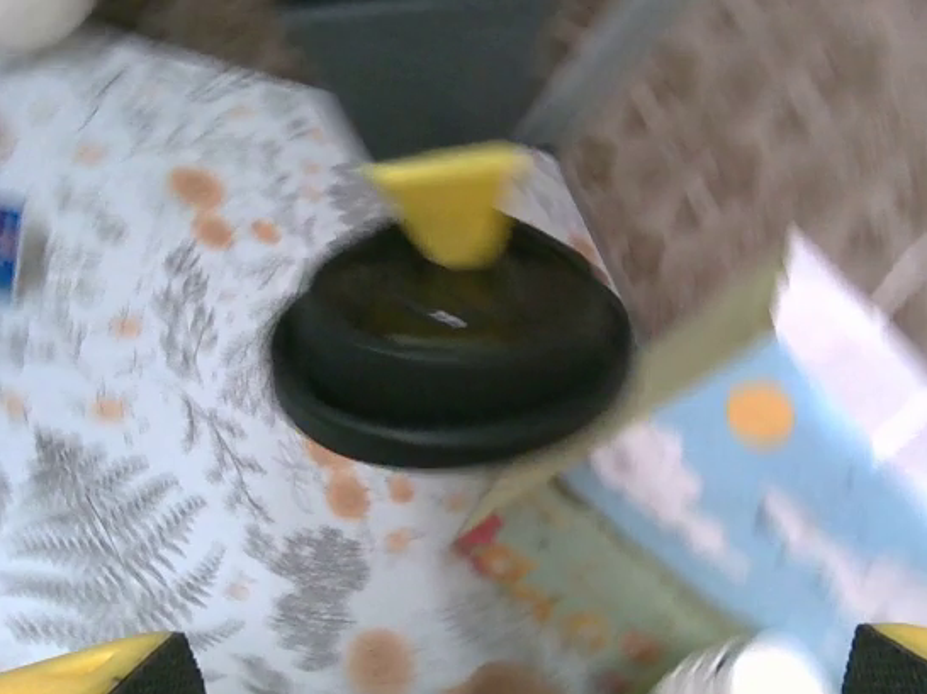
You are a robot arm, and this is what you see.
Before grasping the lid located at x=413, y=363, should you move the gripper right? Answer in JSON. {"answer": false}
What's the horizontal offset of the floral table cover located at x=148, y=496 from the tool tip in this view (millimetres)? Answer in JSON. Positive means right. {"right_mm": -203}
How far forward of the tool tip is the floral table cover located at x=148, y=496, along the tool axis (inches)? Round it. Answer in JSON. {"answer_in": 9}
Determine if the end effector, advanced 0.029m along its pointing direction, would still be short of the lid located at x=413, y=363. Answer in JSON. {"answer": true}
